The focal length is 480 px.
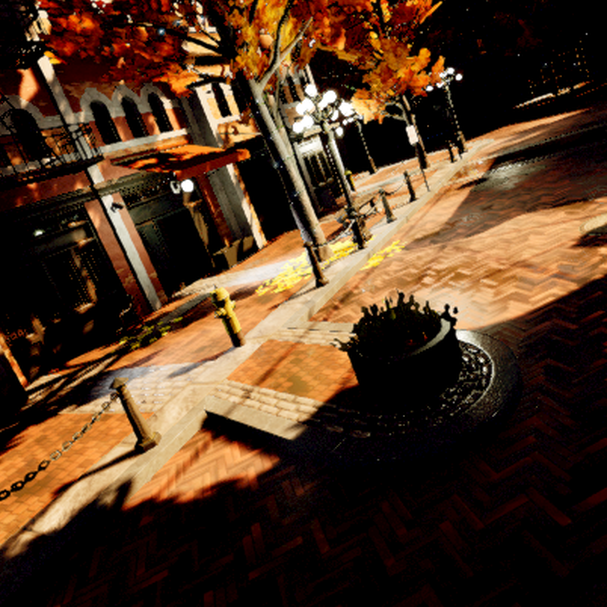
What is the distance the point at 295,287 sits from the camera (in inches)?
383

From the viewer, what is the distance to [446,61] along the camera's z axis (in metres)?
35.6

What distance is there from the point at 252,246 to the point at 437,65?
1009cm

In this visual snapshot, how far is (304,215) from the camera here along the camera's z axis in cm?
1054

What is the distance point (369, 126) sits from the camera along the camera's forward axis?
1605 inches

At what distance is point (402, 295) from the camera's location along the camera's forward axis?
484cm

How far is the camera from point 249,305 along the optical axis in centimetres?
970

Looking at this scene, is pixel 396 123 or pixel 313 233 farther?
pixel 396 123

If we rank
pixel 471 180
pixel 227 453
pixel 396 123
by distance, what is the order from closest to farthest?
pixel 227 453 → pixel 471 180 → pixel 396 123

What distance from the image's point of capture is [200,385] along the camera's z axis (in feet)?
22.2

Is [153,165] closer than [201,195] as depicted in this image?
Yes

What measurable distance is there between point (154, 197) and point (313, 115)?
541cm

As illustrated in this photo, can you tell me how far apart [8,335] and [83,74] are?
6.59 m

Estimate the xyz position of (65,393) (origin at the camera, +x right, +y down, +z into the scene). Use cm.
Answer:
(-413, 152, 867)

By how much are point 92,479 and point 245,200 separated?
11109 millimetres

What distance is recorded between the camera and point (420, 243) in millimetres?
9842

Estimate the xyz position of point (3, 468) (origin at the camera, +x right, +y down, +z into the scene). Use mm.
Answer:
(-3948, 2142, 6676)

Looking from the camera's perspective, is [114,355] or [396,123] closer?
[114,355]

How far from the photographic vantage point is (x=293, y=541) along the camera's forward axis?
374 centimetres

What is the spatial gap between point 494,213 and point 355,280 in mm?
3439

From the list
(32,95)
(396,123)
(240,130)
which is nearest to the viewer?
(32,95)

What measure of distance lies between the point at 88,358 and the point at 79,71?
7066 mm

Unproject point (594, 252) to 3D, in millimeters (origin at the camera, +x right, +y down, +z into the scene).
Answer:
(3917, -702, 6396)
